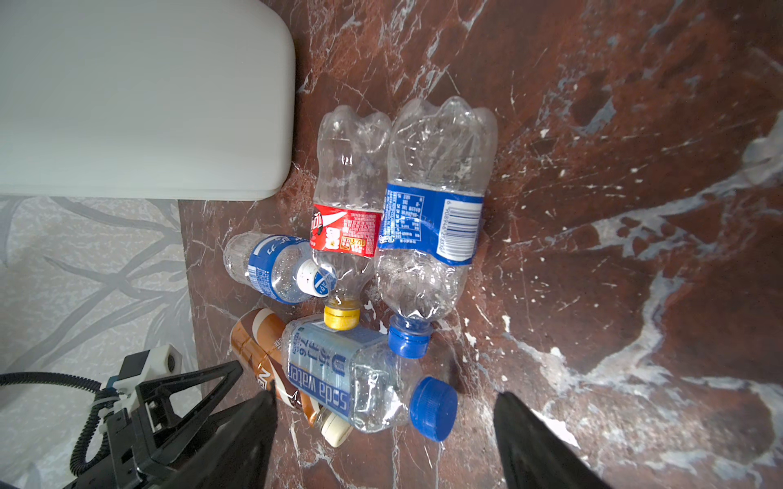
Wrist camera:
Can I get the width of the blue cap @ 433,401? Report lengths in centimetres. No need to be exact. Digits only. 3
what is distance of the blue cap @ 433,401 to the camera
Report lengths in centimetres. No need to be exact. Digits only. 17
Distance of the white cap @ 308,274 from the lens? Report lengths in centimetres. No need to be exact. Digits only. 24
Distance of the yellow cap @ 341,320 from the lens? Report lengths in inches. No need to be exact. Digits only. 9
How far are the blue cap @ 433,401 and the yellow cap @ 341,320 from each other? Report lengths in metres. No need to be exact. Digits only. 0.09
